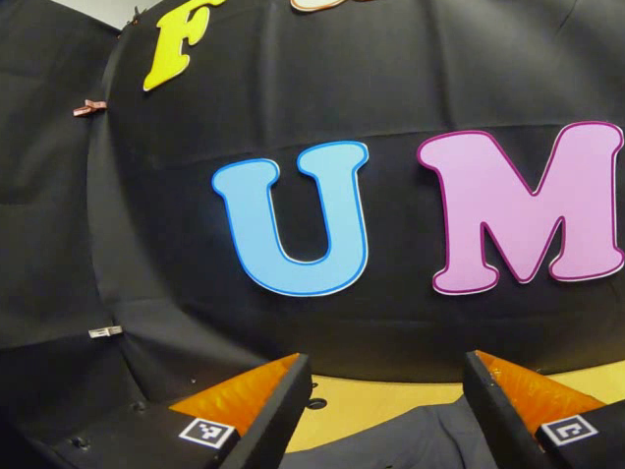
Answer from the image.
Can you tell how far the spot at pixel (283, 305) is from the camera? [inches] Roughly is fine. Looks like 26 inches.
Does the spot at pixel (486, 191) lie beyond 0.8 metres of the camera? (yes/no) No
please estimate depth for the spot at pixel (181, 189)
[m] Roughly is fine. 0.69 metres from the camera.
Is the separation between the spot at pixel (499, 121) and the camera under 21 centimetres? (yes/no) No
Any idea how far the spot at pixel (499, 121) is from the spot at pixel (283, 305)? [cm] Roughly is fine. roughly 58 centimetres
